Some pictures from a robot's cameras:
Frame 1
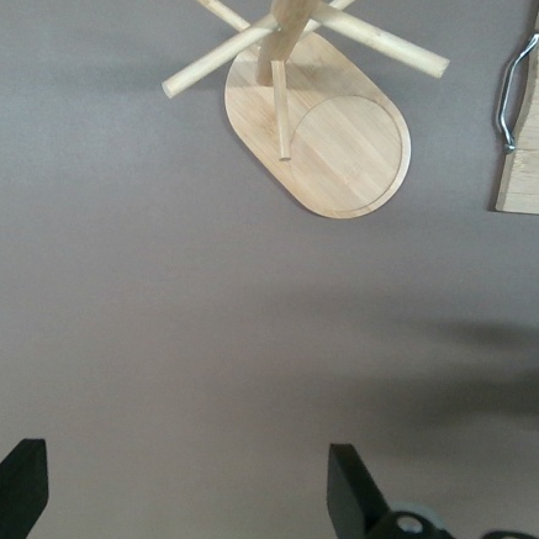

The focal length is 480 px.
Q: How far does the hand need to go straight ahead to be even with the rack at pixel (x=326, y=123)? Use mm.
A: 355
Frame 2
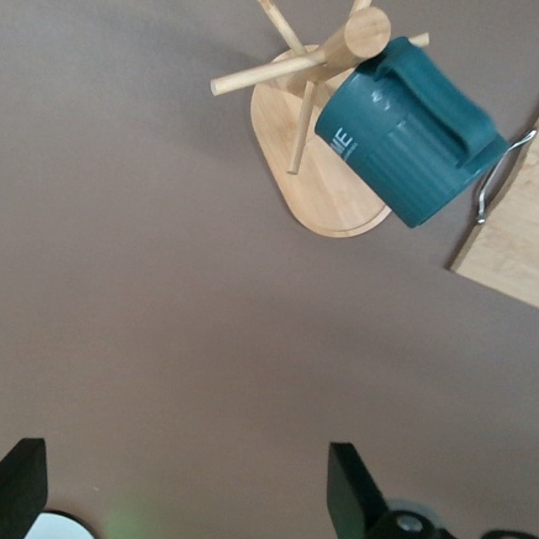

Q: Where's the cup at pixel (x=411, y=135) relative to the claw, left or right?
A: right
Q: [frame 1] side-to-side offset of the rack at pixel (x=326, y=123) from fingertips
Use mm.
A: right: 123
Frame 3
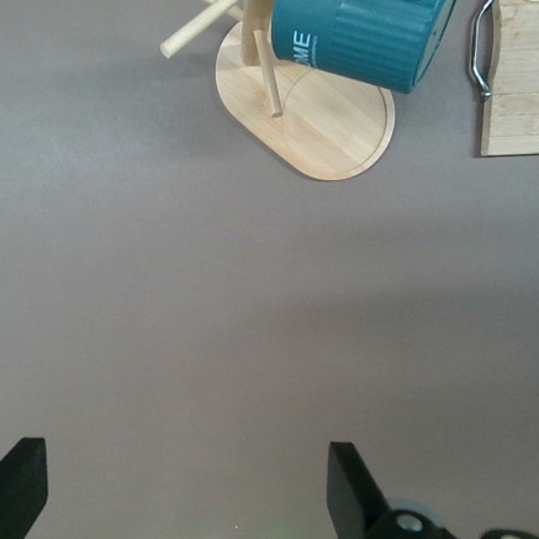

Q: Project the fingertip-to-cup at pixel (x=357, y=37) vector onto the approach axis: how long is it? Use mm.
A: 143
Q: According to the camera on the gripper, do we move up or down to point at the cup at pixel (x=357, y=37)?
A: up
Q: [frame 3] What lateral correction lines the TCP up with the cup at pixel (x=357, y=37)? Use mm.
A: right: 94
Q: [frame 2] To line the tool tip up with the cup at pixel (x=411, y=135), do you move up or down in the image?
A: up
